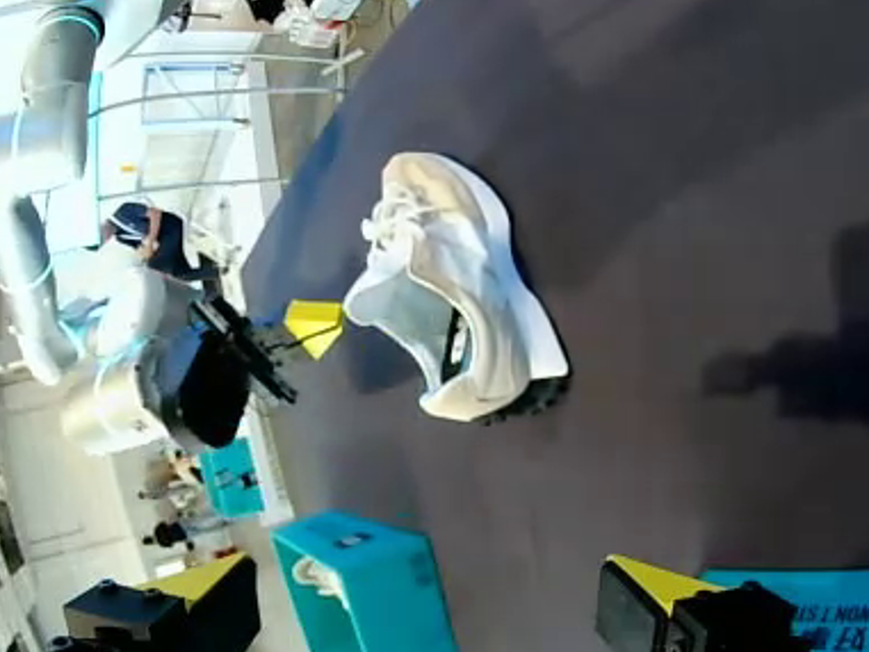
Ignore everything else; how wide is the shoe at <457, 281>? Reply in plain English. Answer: The estimated width of the shoe at <457, 281> is 146mm.
